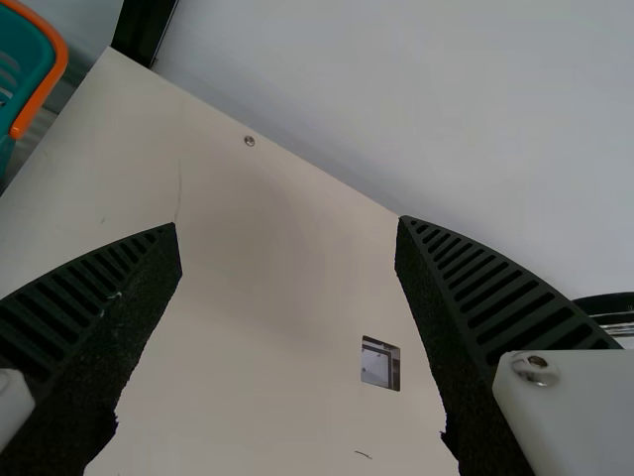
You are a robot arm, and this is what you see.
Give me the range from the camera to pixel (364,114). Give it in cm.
49.3 cm
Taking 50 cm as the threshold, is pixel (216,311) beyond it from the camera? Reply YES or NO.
NO
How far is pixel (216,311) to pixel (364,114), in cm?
30.3 cm
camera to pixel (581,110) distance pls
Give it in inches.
17.8 in
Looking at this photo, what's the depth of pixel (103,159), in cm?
34.7 cm
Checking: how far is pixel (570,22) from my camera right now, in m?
0.376 m
